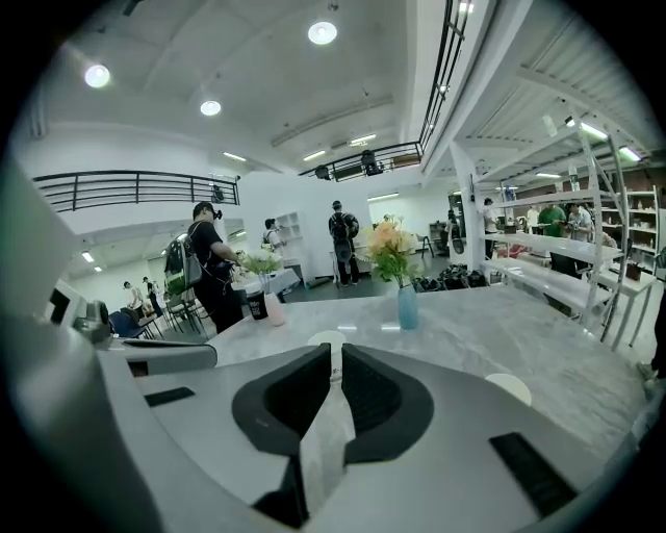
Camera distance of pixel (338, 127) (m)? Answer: 4.326 meters
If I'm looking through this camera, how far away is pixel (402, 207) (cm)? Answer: 452.3 centimeters
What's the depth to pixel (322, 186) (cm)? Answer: 350.5 centimeters
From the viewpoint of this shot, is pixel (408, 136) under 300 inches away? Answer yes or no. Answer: yes
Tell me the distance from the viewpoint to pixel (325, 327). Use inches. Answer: 19.6 inches
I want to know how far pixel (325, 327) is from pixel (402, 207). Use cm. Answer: 500.1 centimeters
